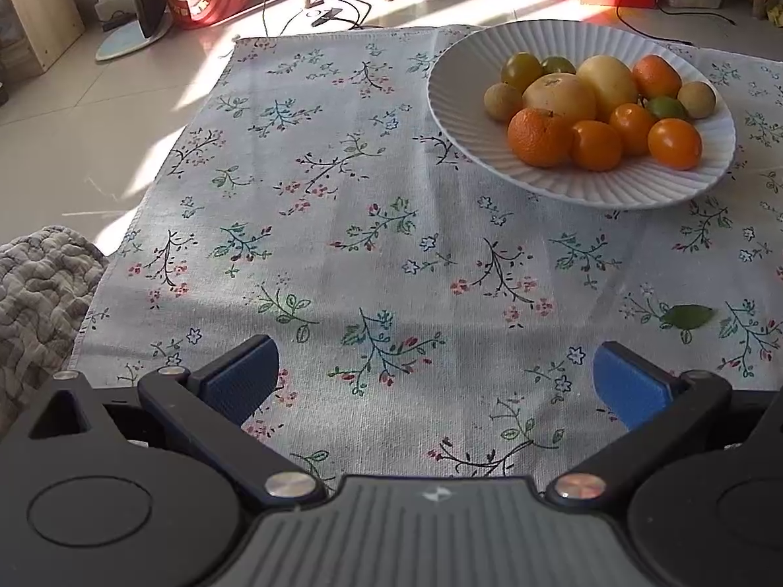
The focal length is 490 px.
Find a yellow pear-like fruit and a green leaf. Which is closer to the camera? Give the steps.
Yellow pear-like fruit: at (560, 96), depth ≈ 29.8 cm
Green leaf: at (687, 314), depth ≈ 24.1 cm
Depths: 24.1 < 29.8
Closer: green leaf
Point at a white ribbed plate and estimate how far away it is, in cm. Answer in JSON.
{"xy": [704, 174], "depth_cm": 25.9}
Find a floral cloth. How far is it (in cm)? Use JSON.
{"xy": [354, 207], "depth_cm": 29.6}
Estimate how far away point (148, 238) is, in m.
0.285
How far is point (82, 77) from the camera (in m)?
1.149
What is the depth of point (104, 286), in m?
0.258
